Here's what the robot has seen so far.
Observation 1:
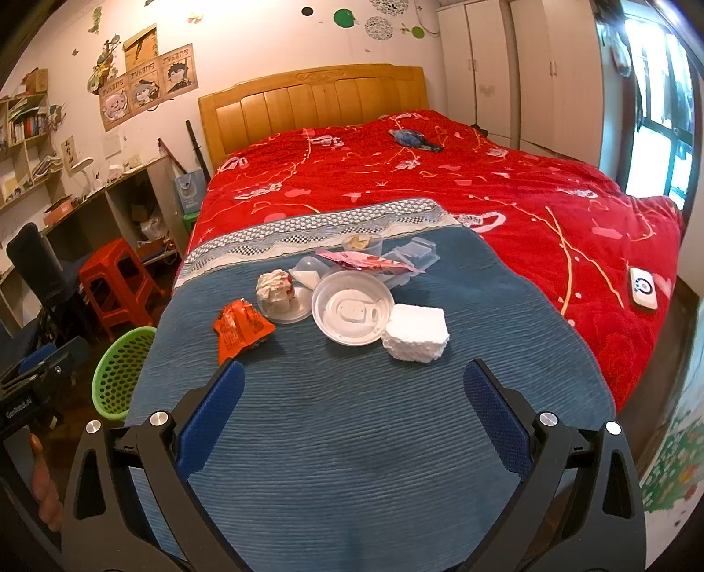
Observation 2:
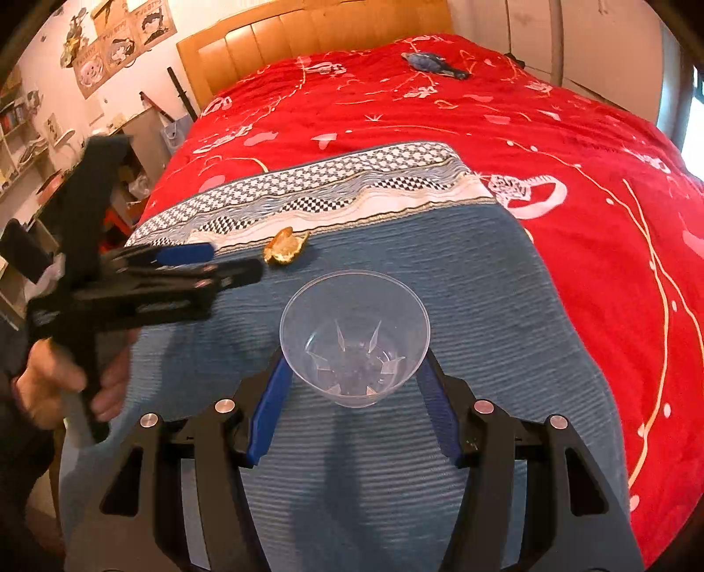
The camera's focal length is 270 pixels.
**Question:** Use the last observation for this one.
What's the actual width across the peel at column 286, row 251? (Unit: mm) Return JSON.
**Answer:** {"answer_mm": 38}

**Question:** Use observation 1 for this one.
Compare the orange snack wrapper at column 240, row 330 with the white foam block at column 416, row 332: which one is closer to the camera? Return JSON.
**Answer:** {"answer": "white foam block"}

